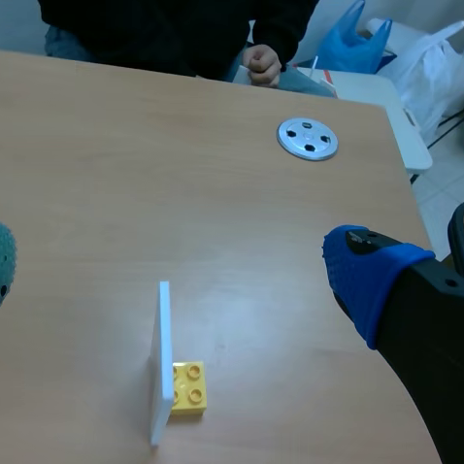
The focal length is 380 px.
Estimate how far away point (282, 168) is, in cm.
44.6
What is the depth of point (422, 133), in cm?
162.7
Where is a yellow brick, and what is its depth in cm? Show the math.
Pixel: (187, 387)
Edges: (188, 362), (188, 414)
Size in the image = 414 - 362 = 52 px
Physical size ≈ 3.6 cm
Depth = focal length · physical size / size in the image = 380 · 3.6 / 52 = 26.3 cm
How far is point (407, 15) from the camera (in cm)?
164.4
